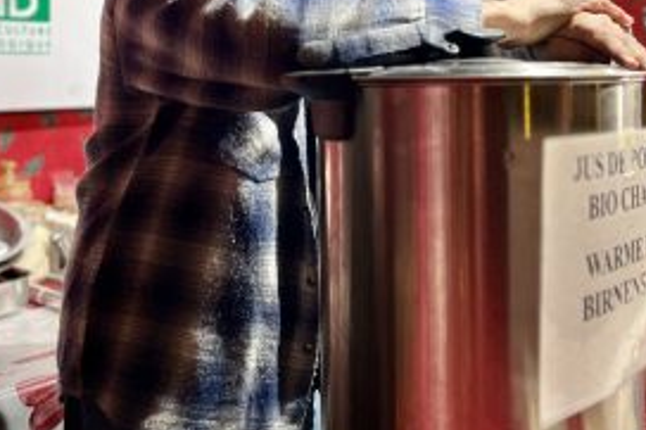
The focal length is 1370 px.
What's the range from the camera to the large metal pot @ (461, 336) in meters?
1.30

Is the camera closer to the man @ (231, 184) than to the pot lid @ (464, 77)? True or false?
False

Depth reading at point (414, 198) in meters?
1.31

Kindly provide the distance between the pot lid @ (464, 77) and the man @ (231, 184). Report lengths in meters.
0.51

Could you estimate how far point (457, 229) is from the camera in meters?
1.30

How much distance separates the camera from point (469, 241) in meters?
1.30

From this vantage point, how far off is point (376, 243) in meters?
1.34

